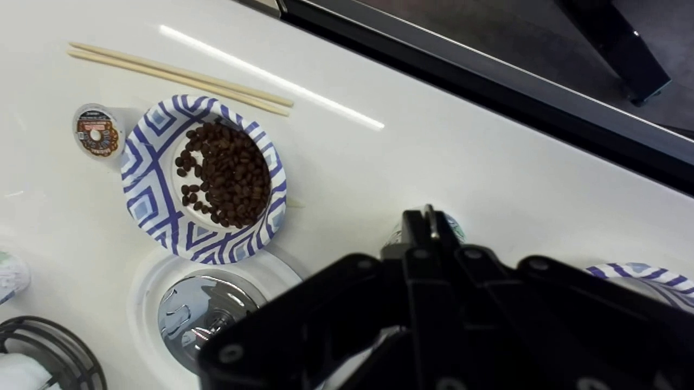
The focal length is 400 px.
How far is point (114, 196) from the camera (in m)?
0.416
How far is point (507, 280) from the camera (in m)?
0.105
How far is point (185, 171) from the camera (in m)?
0.378
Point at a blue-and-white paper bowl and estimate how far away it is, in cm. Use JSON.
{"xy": [206, 242], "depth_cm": 37.4}
